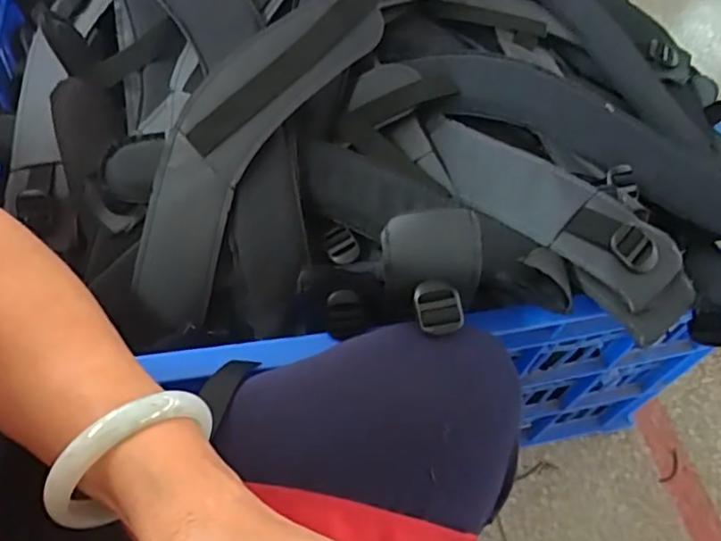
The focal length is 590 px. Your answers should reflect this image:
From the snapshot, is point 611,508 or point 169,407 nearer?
point 169,407

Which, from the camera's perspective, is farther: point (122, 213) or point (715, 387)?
point (715, 387)

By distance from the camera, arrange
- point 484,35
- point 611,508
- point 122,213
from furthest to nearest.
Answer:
point 611,508 > point 484,35 > point 122,213

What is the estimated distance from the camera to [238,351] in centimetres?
45.1

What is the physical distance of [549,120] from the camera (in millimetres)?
583

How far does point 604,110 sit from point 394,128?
20.0 cm

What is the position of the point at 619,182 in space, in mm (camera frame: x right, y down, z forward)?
(220, -75, 505)

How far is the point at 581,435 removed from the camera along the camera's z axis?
34.53 inches

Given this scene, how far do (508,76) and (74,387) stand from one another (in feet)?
1.60

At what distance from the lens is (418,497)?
37.1 centimetres

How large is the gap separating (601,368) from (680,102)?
0.31m

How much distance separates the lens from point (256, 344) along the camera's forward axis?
0.46 m

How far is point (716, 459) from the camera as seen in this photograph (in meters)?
0.88

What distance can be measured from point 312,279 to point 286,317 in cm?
7.4

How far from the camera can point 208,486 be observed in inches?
8.48

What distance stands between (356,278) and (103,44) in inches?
19.71

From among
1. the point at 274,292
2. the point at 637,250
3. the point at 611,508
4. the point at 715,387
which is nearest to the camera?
the point at 637,250

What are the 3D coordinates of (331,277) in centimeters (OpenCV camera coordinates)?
(-2.2, 0.5, 44.6)

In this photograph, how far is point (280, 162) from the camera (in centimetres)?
52.5

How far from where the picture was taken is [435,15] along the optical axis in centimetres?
65.6

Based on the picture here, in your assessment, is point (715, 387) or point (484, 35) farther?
point (715, 387)

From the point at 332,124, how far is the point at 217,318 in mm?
216

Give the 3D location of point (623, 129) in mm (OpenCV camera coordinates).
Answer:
(252, -135, 569)
